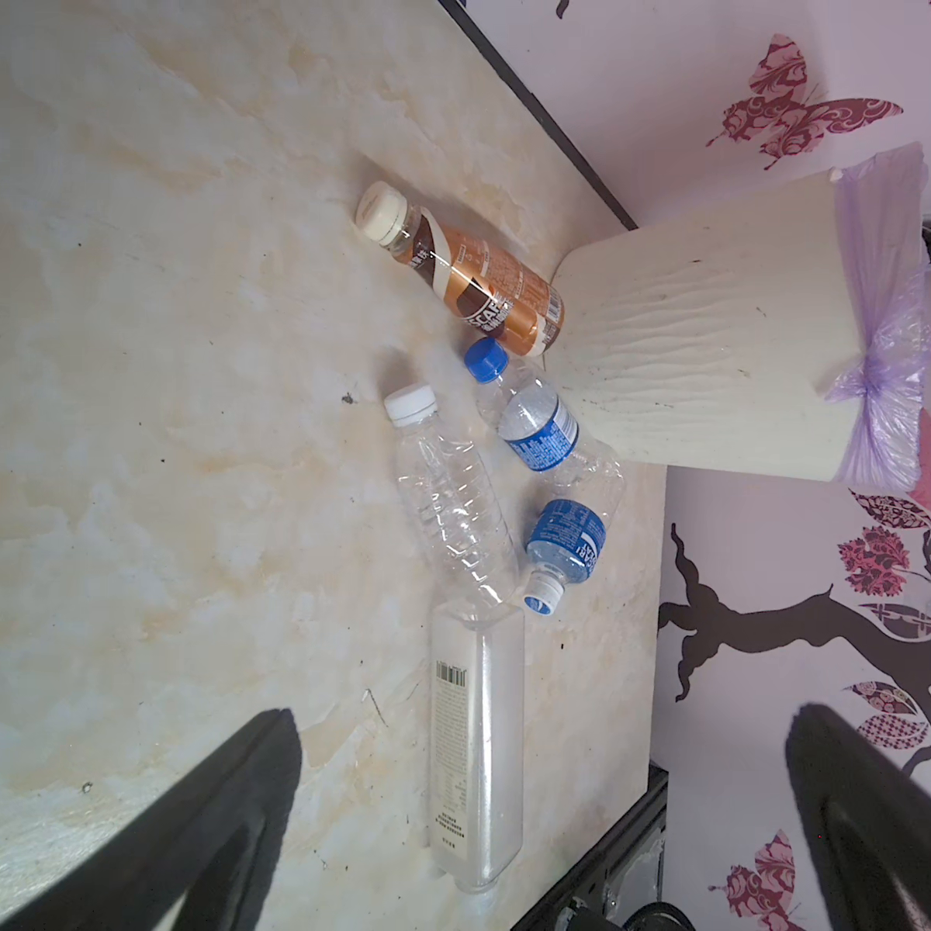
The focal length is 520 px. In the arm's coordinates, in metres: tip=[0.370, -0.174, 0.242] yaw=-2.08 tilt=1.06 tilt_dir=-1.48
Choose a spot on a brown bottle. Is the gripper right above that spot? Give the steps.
Brown bottle: pixel (497, 295)
Spot straight below the gripper: (90, 589)
Gap right in the picture ≈ 0.203 m
Gap up in the picture ≈ 0.161 m
Picture right, in the arm's axes = (cos(yaw), sin(yaw)) = (cos(-2.08), sin(-2.08)) = (-0.487, -0.873)
Picture up, in the arm's axes = (-sin(yaw), cos(yaw)) = (0.873, -0.487)
Move = gap right × picture right + gap up × picture up = 0.203 × (-0.487, -0.873) + 0.161 × (0.873, -0.487) = (0.042, -0.256) m
Target = tip + move = (0.370, -0.174) + (0.042, -0.256) = (0.412, -0.430) m
Distance to move = √(0.042² + (-0.256)²) = 0.259 m
Lined up (within 0.02 m)? 0.259 ≥ 0.02, so no
